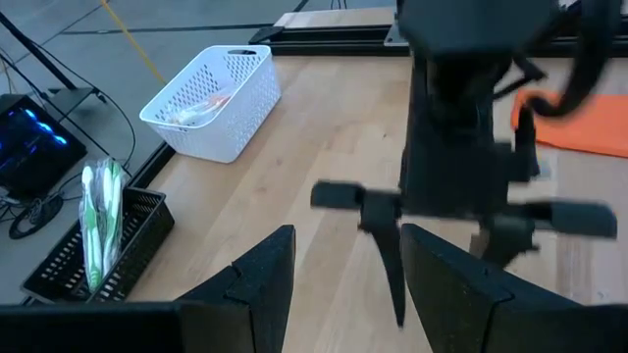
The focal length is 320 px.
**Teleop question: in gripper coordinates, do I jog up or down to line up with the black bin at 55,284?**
Down.

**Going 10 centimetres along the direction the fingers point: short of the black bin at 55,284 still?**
Yep.

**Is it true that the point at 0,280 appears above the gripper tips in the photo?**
Nope.

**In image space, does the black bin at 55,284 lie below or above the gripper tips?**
Below.

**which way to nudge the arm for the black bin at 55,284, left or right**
Left.

